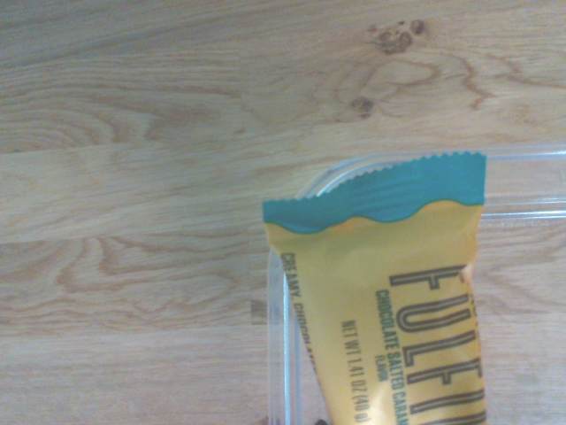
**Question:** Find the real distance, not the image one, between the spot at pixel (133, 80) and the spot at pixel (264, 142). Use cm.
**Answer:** 7.3

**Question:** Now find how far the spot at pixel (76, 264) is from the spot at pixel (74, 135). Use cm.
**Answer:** 6.5

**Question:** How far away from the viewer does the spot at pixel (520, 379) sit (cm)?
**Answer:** 23.8

